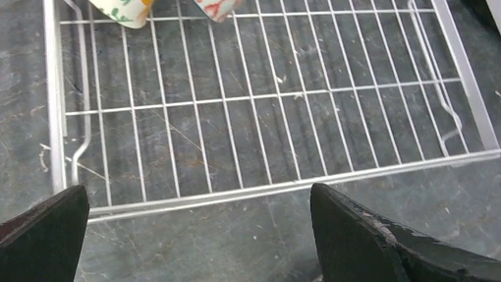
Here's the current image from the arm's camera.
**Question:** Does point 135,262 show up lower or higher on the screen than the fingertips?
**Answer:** In the image, point 135,262 appears lower than the fingertips.

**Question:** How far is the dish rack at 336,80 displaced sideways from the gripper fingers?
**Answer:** About 150 millimetres right, I think.

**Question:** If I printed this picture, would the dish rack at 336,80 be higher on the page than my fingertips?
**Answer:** Yes.

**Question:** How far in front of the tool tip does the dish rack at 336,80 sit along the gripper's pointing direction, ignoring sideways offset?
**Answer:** Approximately 239 millimetres.

